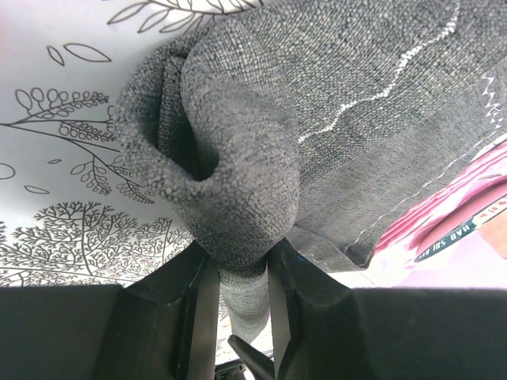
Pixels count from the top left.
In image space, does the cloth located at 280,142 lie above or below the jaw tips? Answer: Above.
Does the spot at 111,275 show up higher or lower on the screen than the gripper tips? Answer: Lower.
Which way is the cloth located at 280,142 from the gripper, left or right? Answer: Right.
